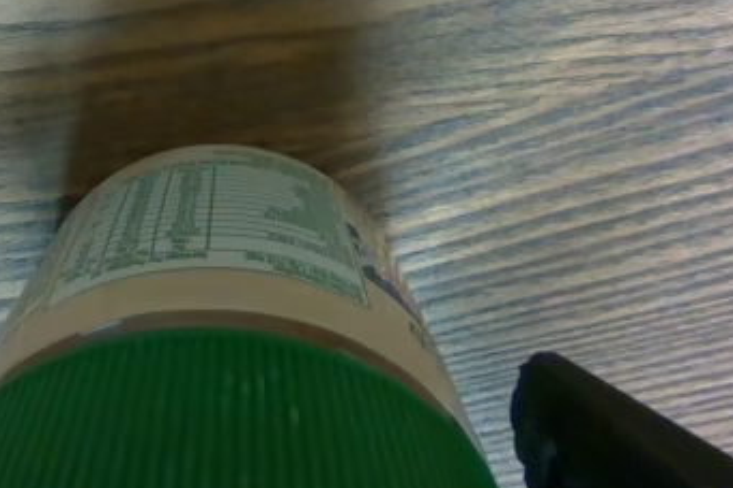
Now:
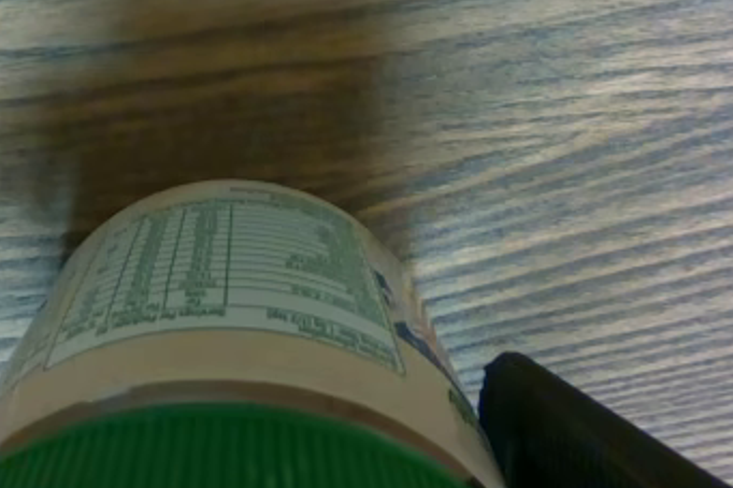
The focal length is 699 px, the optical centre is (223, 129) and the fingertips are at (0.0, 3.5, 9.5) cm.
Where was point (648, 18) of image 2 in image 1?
out of view
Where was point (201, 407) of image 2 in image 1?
[184, 331]
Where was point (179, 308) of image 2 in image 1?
[166, 253]
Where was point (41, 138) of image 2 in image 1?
[36, 108]
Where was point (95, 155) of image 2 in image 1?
[87, 124]
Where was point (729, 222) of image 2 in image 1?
[679, 179]
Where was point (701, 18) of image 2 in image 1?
out of view
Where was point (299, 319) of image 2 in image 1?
[275, 260]
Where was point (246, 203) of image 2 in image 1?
[228, 164]
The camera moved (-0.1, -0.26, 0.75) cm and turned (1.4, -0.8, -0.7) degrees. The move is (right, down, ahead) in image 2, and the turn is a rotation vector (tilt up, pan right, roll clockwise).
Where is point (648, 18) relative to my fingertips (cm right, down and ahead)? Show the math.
Match in image 1: out of view, so can't triangulate
Depth by eye: about 11.1 cm
Right of the camera = (x - centre x) * depth / focal length = (648 - 223) * 11.1 / 699 = 6.7 cm
Down from the camera = (y - centre y) * depth / focal length = (18 - 129) * 11.1 / 699 = -1.8 cm
Offset = (right, down, depth) - fingertips = (6.7, -1.8, 11.1) - (0.0, 3.5, 9.5) = (6.7, -5.3, 1.6) cm
Would the fingertips close on that exact spot? no
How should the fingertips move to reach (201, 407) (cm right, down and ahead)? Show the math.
Match in image 1: (184, 331)
Lens distortion: small
Without the rotation = (184, 331) rotated by (-1.4, 0.8, 0.7) degrees = (191, 349)
Disparity in y = 349 - 407 = -58 px
Pixels from centre = 349 - 129 = 220 px
Depth = (focal length * move down - pixels from centre * move ahead) / disparity = (699 * (-0.26) - 220 * 0.75) / (-58) = (-181.74 - 165) / (-58) = -346.74 / (-58) = 6.0 cm
Right of the camera = (x - centre x) * depth / focal length = (201 - 223) * 6.0 / 699 = -0.2 cm
Down from the camera = (y - centre y) * depth / focal length = (407 - 129) * 6.0 / 699 = 2.4 cm
Offset = (right, down, depth) - fingertips = (-0.2, 2.4, 6.0) - (0.0, 3.5, 9.5) = (-0.2, -1.1, -3.5) cm
Would the fingertips close on that exact spot? no
